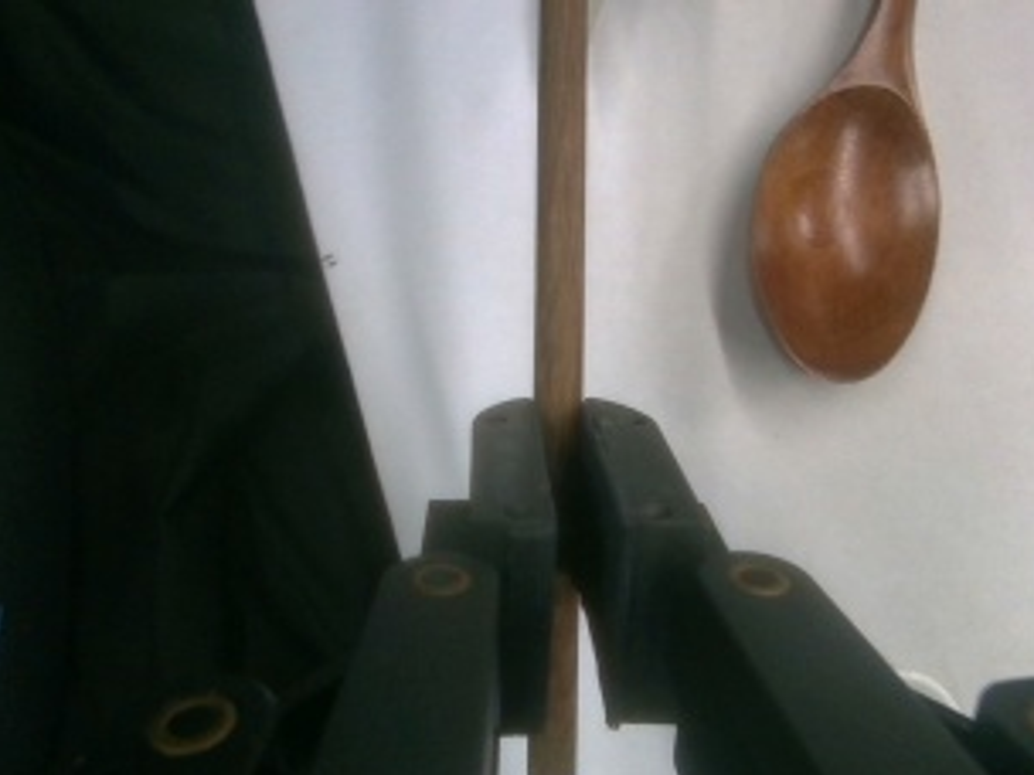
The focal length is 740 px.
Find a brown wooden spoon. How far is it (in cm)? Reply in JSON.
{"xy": [845, 205], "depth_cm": 15.0}
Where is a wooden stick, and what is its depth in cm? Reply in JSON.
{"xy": [566, 266], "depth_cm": 8.6}
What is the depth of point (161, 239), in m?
0.207
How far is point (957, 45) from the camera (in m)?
0.168
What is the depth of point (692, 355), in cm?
16.6
